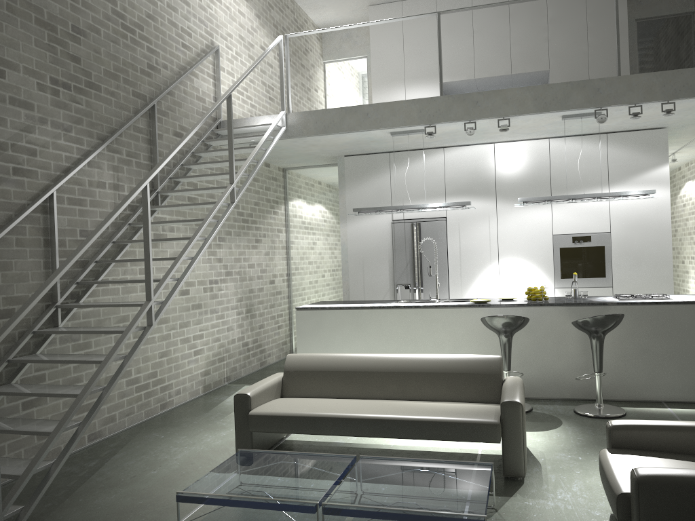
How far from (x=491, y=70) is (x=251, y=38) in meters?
4.08

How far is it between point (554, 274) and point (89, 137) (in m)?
5.79

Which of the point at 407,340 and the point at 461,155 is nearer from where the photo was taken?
the point at 407,340

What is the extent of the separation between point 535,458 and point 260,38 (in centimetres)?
709

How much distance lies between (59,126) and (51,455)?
8.65 ft

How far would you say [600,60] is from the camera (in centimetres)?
966

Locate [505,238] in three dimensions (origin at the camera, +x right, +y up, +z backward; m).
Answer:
(2.12, 0.29, -8.04)

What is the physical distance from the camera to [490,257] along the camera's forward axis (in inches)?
319

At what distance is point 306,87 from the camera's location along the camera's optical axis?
35.5 feet

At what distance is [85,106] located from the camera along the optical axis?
5.24m

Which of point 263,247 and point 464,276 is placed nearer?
point 464,276

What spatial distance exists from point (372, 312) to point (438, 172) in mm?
2628

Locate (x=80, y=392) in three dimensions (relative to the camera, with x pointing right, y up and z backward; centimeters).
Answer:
(-170, -84, -383)

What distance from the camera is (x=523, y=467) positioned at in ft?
12.9

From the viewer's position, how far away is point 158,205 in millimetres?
5841

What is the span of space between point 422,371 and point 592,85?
3.71m

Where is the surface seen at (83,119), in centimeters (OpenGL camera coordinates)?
(-228, 123, -521)

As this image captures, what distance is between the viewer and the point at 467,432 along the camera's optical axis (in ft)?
13.0

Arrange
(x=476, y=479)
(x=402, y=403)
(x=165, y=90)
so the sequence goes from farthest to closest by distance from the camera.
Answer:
(x=165, y=90) > (x=402, y=403) > (x=476, y=479)

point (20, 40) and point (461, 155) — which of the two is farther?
point (461, 155)

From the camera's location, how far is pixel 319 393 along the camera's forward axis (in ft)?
16.2

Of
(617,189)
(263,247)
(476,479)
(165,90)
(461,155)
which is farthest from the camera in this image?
(263,247)

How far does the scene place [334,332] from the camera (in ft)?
22.1
